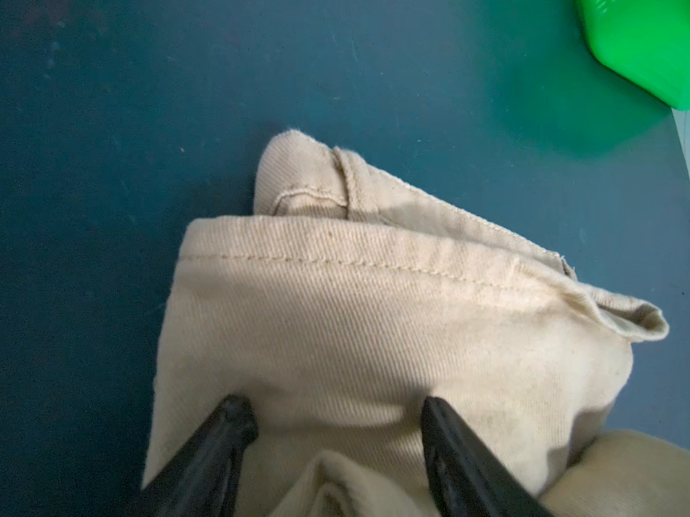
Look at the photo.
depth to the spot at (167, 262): 92 mm
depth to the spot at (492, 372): 116 mm
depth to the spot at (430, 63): 169 mm
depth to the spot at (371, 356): 94 mm
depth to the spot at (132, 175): 90 mm
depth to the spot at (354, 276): 93 mm
